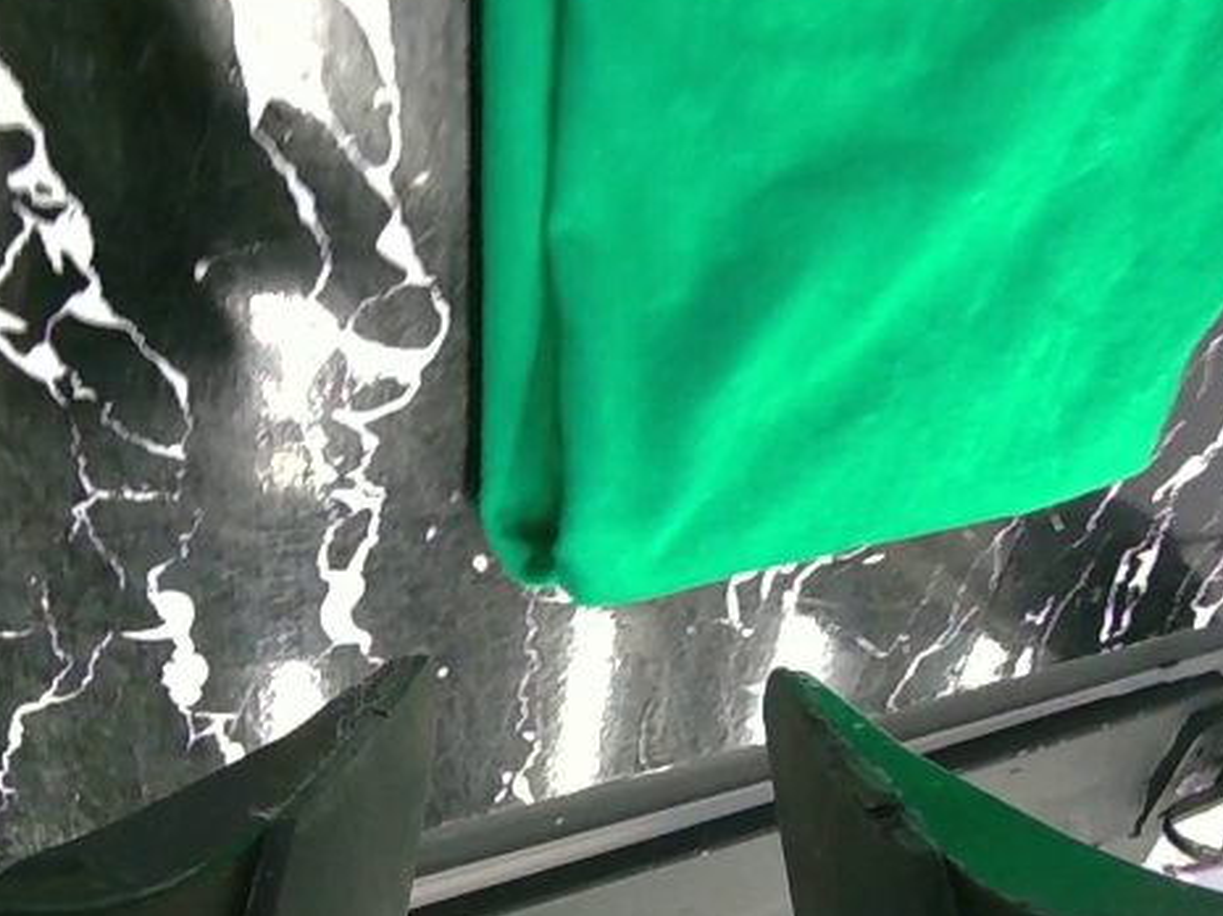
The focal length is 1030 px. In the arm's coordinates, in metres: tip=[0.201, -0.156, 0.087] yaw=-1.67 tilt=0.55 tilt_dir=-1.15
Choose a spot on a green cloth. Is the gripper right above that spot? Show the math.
Green cloth: pixel (877, 214)
Spot straight below the gripper: (421, 458)
Offset right in the image: about 0.085 m
Offset up in the image: about 0.045 m
Image right, in the arm's axes = (cos(yaw), sin(yaw)) = (cos(-1.67), sin(-1.67)) = (-0.099, -0.995)
Image up, in the arm's axes = (-sin(yaw), cos(yaw)) = (0.995, -0.099)
Move = offset right * image right + offset up * image up = 0.085 * (-0.099, -0.995) + 0.045 * (0.995, -0.099) = (0.036, -0.089) m
Goal = tip + move = (0.201, -0.156) + (0.036, -0.089) = (0.237, -0.245) m
Length of the move = sqrt(0.036^2 + (-0.089)^2) = 0.096 m
Lined up (within 0.02 m)? 0.096 >= 0.02, so no
